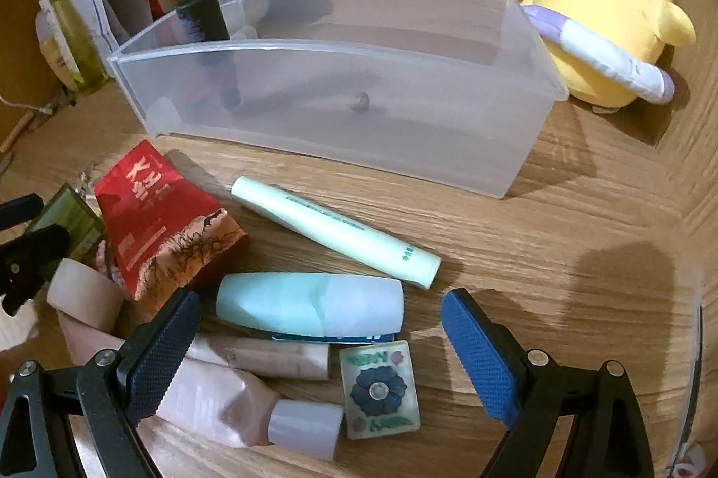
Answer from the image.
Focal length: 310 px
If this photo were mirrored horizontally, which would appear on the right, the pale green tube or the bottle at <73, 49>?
the bottle
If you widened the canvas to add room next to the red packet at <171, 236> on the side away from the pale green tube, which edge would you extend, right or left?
left
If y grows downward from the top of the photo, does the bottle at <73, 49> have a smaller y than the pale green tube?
yes
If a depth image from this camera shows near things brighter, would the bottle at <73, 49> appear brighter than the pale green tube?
no
